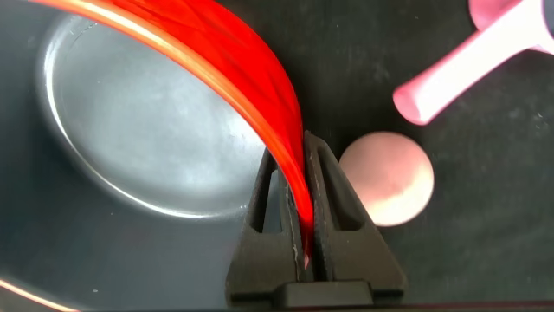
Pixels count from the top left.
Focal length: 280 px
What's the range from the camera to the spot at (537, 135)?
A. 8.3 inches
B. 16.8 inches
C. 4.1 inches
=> A. 8.3 inches
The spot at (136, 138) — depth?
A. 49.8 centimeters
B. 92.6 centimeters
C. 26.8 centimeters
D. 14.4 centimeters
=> D. 14.4 centimeters
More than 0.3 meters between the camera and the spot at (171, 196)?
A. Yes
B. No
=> B. No
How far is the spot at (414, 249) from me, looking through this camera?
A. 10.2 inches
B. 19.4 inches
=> A. 10.2 inches
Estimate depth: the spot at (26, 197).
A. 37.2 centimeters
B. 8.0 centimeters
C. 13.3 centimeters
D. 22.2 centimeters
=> C. 13.3 centimeters
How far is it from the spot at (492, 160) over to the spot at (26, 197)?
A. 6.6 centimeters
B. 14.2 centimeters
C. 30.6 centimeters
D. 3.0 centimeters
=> C. 30.6 centimeters
